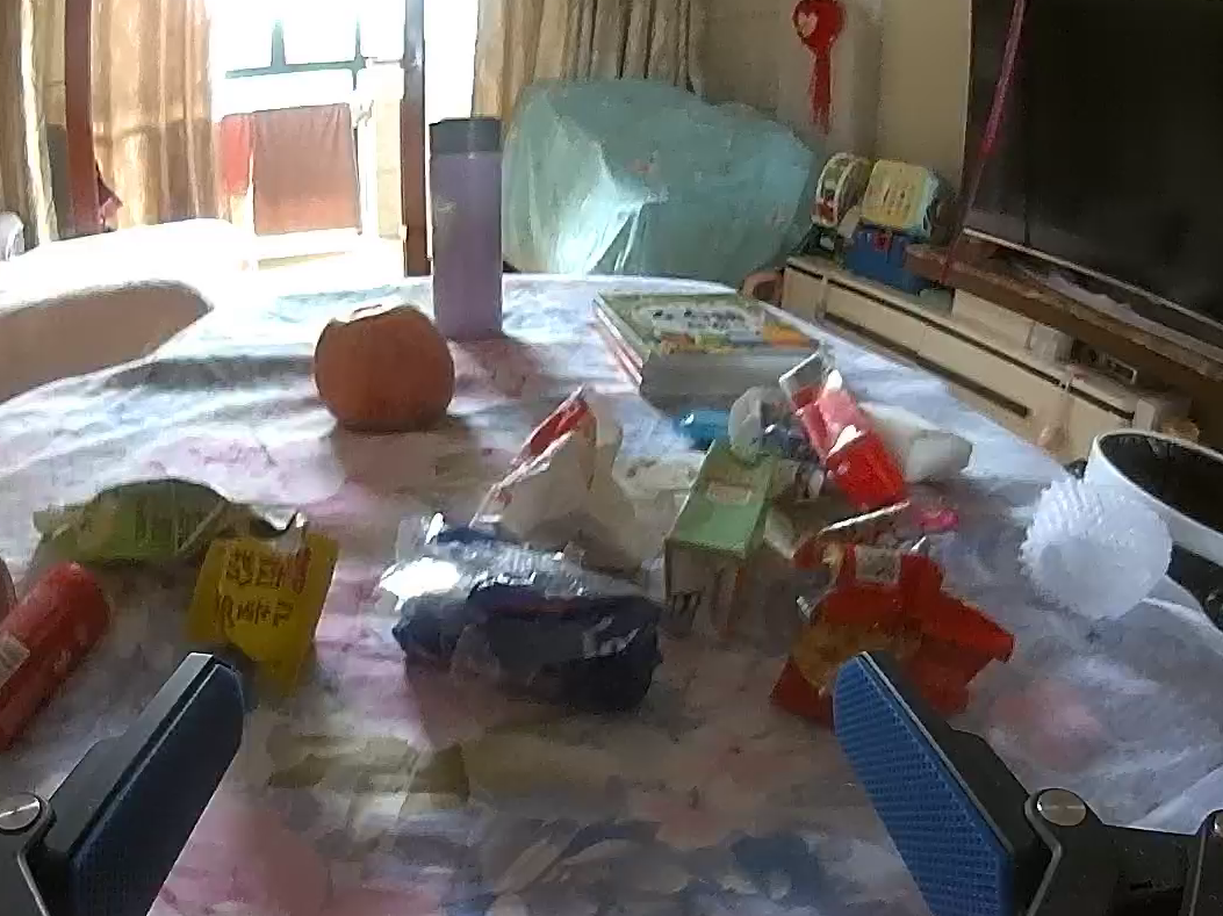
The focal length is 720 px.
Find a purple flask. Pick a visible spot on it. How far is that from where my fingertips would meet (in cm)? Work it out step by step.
Where the fingertips would meet: pixel (540, 640), depth ≈ 13.1 cm
Purple flask: pixel (465, 228), depth ≈ 60.4 cm
Ahead = object depth - fingertip depth = 60.4 - 13.1 = 47.3 cm
Right of the fingertips ≈ -6.6 cm
Down from the fingertips ≈ -22.9 cm
Straight-line distance = √(ahead² + right² + down²) = √(47.3² + (-6.6)² + (-22.9)²) = 53.0 cm
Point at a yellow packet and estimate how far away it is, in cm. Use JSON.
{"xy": [265, 599], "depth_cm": 27.3}
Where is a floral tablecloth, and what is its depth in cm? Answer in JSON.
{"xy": [532, 878], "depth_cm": 19.5}
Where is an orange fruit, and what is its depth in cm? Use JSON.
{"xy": [383, 384], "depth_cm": 46.6}
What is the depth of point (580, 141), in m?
2.166
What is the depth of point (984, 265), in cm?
145.9
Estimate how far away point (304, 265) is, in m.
3.233
